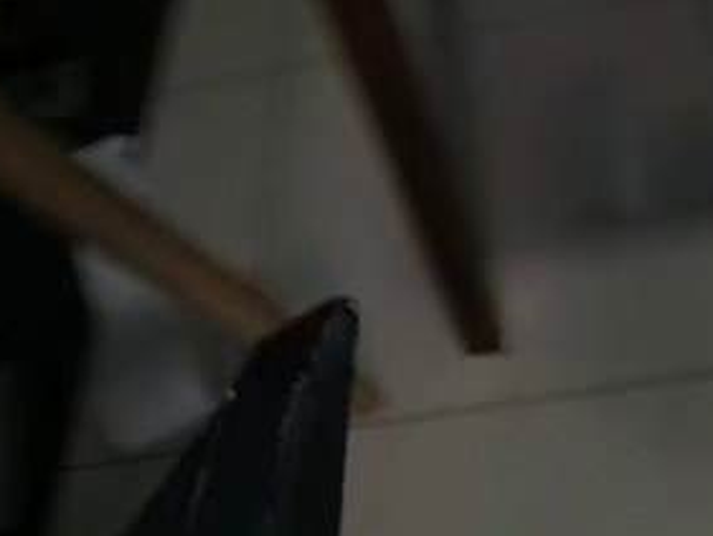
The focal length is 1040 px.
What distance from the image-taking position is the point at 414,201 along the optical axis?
2.750 feet

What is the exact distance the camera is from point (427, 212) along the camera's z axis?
847mm

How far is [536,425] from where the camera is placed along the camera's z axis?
37.12 inches

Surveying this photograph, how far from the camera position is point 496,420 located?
0.96 meters

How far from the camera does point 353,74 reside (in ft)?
2.40

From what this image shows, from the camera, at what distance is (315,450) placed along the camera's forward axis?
9.4 centimetres

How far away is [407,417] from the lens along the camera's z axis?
39.17 inches

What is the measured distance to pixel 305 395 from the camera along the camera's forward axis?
9.3 cm
